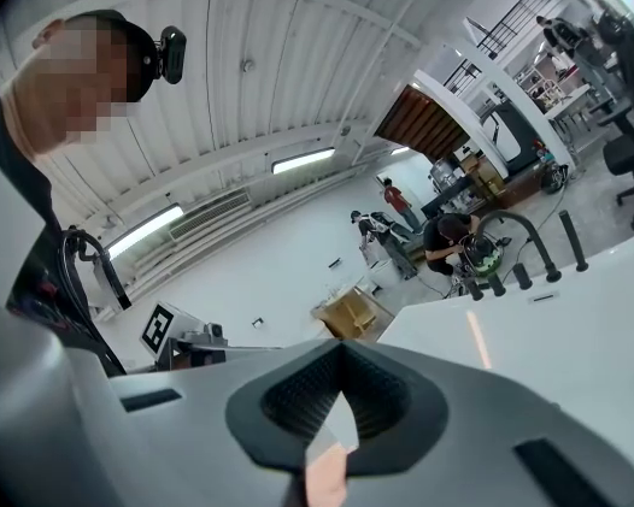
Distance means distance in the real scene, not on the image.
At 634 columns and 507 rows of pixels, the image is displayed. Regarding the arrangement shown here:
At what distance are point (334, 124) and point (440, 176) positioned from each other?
92.49 inches

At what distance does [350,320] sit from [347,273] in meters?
1.299

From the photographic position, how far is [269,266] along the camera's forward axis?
312.1cm

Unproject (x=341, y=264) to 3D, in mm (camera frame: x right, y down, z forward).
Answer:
(478, 213, 3517)

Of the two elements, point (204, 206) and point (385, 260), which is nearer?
point (204, 206)

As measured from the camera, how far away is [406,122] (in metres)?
2.903

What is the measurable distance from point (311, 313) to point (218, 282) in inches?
63.17

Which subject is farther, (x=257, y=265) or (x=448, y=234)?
(x=257, y=265)

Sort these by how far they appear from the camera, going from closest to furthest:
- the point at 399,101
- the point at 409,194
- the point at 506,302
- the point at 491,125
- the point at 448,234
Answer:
1. the point at 506,302
2. the point at 448,234
3. the point at 491,125
4. the point at 399,101
5. the point at 409,194

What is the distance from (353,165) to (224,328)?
4092mm

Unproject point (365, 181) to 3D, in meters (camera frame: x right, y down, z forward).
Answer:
(1.231, -1.883, 4.401)

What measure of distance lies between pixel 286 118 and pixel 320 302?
2.829 meters

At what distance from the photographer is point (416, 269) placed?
2.652 m

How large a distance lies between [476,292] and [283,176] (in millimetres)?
3134

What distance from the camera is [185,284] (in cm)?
263.4

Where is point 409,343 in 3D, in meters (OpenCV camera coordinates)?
(0.464, 0.473, 0.809)

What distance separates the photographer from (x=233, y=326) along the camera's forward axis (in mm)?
2652

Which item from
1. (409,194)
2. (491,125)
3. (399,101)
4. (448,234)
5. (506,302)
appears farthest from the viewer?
(409,194)

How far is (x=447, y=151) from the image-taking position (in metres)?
3.225

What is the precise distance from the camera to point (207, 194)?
2.238 m

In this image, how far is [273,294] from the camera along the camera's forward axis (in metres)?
2.990

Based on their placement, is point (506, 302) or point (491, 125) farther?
point (491, 125)

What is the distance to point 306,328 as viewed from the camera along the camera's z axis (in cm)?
292.6
